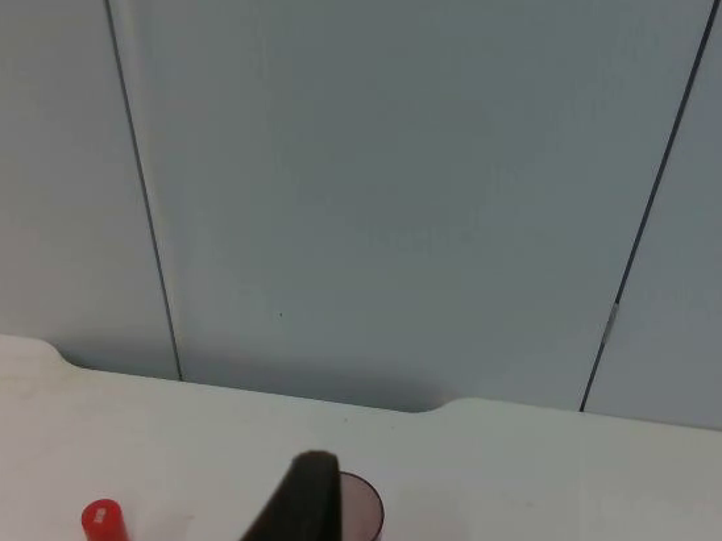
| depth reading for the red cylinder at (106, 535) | 609 mm |
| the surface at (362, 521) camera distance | 599 mm |
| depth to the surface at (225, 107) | 622 mm |
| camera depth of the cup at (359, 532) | 602 mm |
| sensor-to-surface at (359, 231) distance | 678 mm |
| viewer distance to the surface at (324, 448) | 743 mm |
